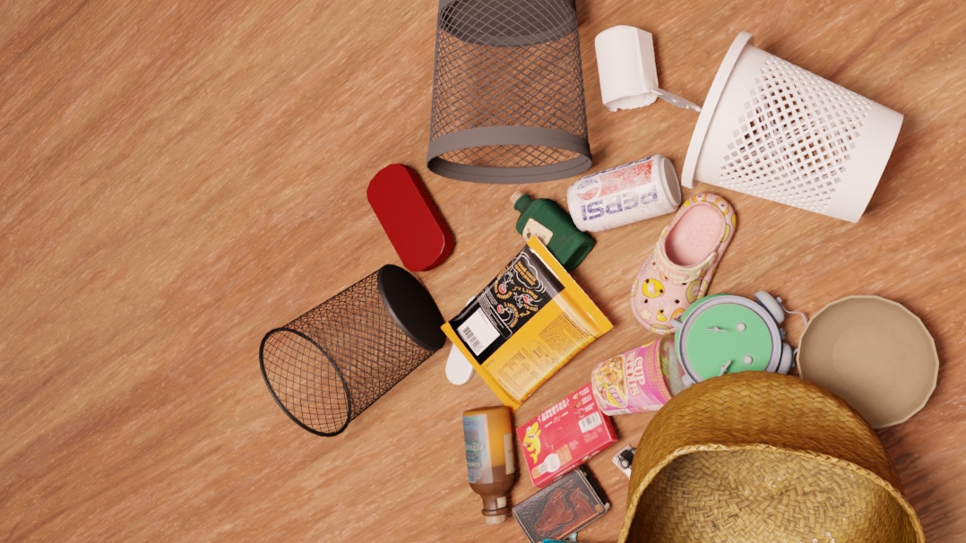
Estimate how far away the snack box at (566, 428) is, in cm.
111.3
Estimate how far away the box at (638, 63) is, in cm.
107.9
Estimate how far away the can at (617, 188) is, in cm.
108.9
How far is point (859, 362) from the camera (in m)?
0.938
